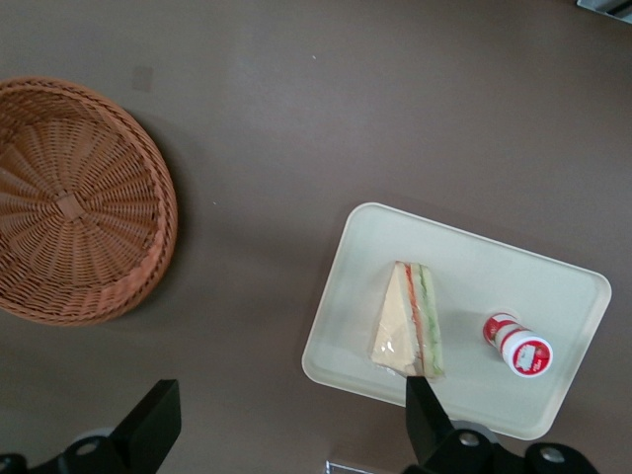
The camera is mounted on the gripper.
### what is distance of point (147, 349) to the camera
~541 millimetres

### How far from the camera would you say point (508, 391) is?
~554 millimetres

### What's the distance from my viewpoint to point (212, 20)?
~462 millimetres

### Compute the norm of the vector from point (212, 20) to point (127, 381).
~502 millimetres

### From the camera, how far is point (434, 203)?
~504 millimetres

